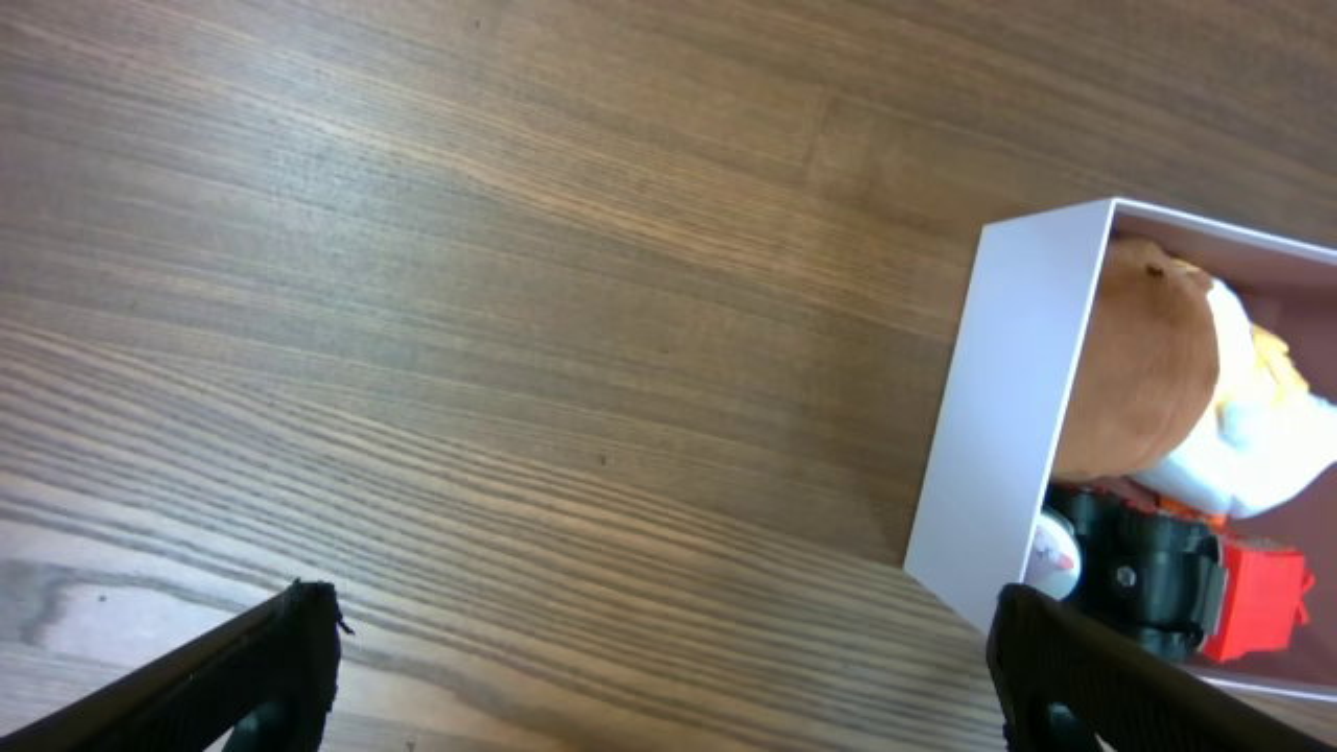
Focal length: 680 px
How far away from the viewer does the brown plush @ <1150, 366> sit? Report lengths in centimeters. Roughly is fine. About 28 cm
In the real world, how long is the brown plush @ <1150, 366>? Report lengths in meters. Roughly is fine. About 0.09 m
